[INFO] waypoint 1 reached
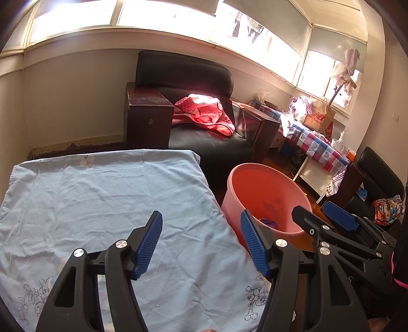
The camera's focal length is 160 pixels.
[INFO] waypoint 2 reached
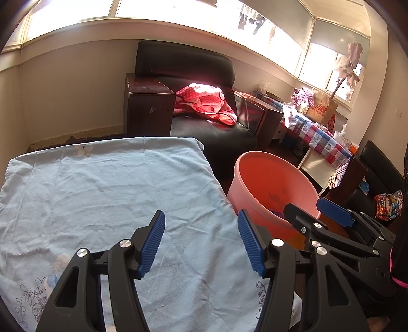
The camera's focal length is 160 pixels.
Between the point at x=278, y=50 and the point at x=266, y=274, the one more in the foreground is the point at x=266, y=274.
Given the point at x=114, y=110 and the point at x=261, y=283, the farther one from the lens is the point at x=114, y=110.
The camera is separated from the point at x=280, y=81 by 1650 millimeters.
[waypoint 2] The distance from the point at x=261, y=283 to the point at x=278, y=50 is 2188 millimeters.
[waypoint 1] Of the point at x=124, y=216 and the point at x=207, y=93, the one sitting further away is the point at x=207, y=93.
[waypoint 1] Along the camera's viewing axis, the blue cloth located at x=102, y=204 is 239 millimeters out.
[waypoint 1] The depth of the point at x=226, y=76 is 1118 millimeters.
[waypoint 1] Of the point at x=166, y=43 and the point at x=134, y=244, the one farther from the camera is the point at x=166, y=43.
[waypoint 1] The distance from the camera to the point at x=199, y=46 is 971 millimeters.
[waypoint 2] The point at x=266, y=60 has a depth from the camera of 1292 millimeters.
